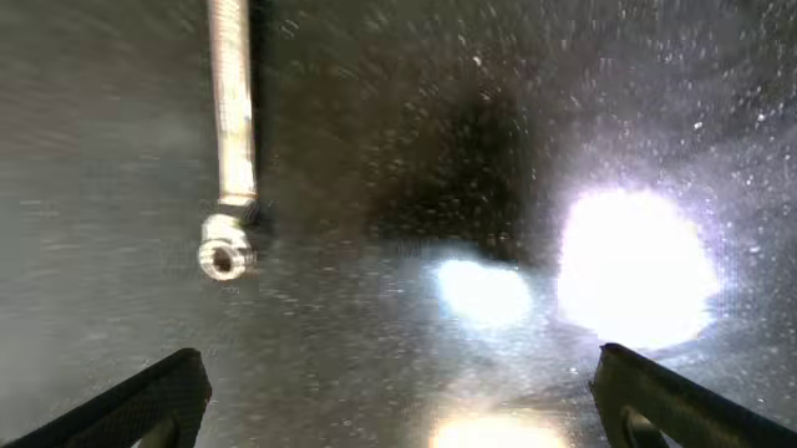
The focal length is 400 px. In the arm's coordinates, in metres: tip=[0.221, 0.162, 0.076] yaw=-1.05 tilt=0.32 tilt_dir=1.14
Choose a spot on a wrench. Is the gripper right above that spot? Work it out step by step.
Wrench: pixel (226, 255)
Spot straight below the gripper: (426, 282)
Offset right in the picture ~ -0.088 m
Offset up in the picture ~ 0.004 m
Picture right, in the arm's axes = (cos(yaw), sin(yaw)) = (cos(-1.05), sin(-1.05)) = (0.498, -0.867)
Picture up, in the arm's axes = (-sin(yaw), cos(yaw)) = (0.867, 0.498)
Move = offset right * picture right + offset up * picture up = -0.088 * (0.498, -0.867) + 0.004 * (0.867, 0.498) = (-0.040, 0.078) m
Goal = tip + move = (0.221, 0.162) + (-0.040, 0.078) = (0.181, 0.240) m
Length of the move = sqrt((-0.040)**2 + 0.078**2) = 0.088 m
Lined up (within 0.02 m)? 0.088 >= 0.02, so no
